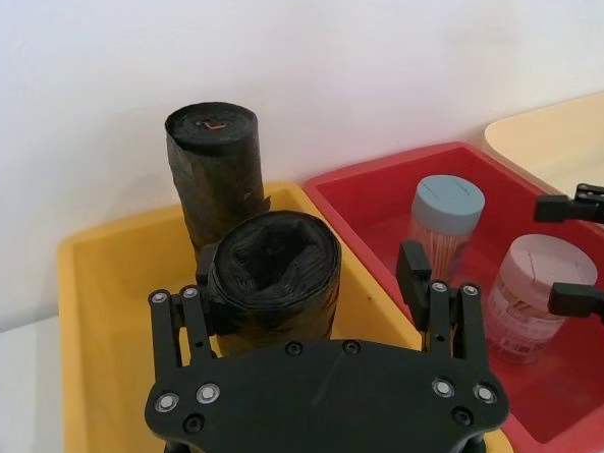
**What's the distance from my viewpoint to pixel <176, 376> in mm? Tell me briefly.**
The distance between the lens and pixel <176, 376> is 111 mm.

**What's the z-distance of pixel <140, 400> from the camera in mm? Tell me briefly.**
The depth of pixel <140, 400> is 264 mm.

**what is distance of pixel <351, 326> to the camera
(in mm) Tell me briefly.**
Along the camera's viewing axis, pixel <351, 326> is 286 mm out.

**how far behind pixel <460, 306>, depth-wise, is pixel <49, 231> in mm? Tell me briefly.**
The extra depth of pixel <49, 231> over pixel <460, 306> is 134 mm.

